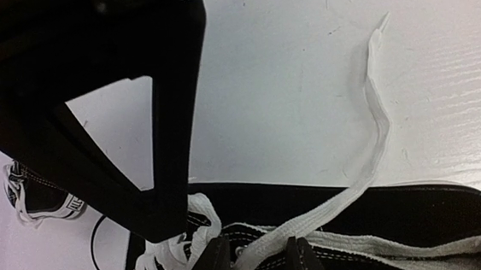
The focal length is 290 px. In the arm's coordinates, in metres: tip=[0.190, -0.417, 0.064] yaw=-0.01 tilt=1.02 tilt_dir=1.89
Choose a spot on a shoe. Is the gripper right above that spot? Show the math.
Shoe: pixel (47, 201)
Where the gripper would land: (277, 246)
Offset right in the image ≈ -0.261 m
Offset up in the image ≈ 0.018 m
Image right, in the arm's axes = (cos(yaw), sin(yaw)) = (cos(-0.01), sin(-0.01)) = (1.000, -0.010)
Image up, in the arm's axes = (-sin(yaw), cos(yaw)) = (0.010, 1.000)
Move = offset right × image right + offset up × image up = -0.261 × (1.000, -0.010) + 0.018 × (0.010, 1.000) = (-0.261, 0.021) m
Target = tip + move = (0.190, -0.417) + (-0.261, 0.021) = (-0.071, -0.396) m
Distance to move = √((-0.261)² + 0.021²) = 0.262 m
Lined up (within 0.02 m)? 0.262 ≥ 0.02, so no
